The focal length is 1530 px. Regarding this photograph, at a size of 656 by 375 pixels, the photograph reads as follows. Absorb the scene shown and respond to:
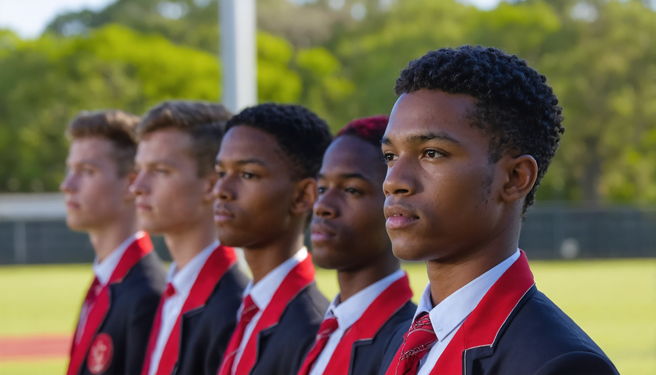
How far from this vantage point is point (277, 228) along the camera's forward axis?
23.1 ft

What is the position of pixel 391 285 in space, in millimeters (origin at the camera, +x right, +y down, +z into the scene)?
(250, 386, 6047)

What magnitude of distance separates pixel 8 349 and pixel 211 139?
12839 millimetres

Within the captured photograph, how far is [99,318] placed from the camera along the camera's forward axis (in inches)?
335

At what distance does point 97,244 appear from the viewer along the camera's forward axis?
32.1 ft

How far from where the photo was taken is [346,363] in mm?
5590

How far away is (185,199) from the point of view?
8187 mm

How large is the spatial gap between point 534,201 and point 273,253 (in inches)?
109

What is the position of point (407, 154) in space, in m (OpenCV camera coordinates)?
(0.22, -0.09, 4.23)

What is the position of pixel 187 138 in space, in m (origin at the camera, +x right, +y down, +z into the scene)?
(-0.77, -0.27, 8.45)

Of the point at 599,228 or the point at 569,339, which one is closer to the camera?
the point at 569,339

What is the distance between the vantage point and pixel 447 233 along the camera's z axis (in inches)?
161

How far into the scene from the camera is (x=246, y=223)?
6902 mm

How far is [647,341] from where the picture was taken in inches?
851

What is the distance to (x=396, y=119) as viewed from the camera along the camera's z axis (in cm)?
437

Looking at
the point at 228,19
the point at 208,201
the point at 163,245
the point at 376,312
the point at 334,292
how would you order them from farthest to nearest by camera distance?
1. the point at 163,245
2. the point at 334,292
3. the point at 228,19
4. the point at 208,201
5. the point at 376,312

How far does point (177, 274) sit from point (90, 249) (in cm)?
4827

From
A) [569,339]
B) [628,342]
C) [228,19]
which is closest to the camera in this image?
[569,339]

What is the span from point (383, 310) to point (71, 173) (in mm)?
4469

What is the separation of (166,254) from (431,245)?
48564 millimetres

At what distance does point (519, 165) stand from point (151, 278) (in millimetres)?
5086

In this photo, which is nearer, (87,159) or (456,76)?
(456,76)

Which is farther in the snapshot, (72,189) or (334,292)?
(334,292)
